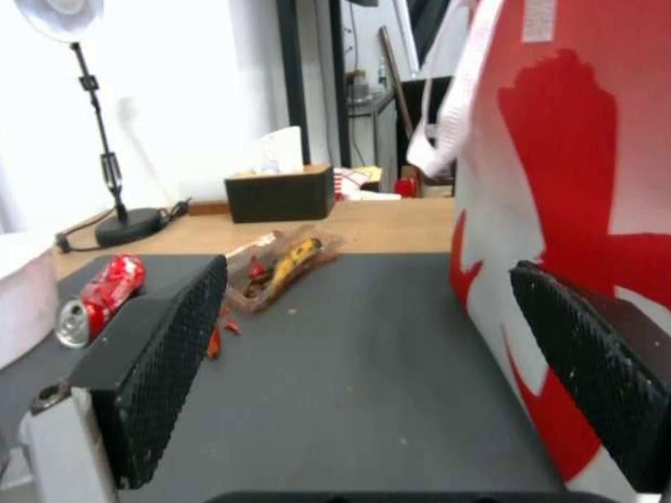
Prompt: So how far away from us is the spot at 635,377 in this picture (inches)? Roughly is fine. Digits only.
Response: 3

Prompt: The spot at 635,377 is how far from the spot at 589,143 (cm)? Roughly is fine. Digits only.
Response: 13

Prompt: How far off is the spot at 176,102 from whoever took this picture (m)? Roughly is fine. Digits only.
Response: 0.82

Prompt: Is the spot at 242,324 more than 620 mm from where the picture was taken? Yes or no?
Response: no

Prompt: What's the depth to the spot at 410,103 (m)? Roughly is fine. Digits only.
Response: 2.65

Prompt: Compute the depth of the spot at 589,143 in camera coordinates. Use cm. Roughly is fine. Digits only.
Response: 17

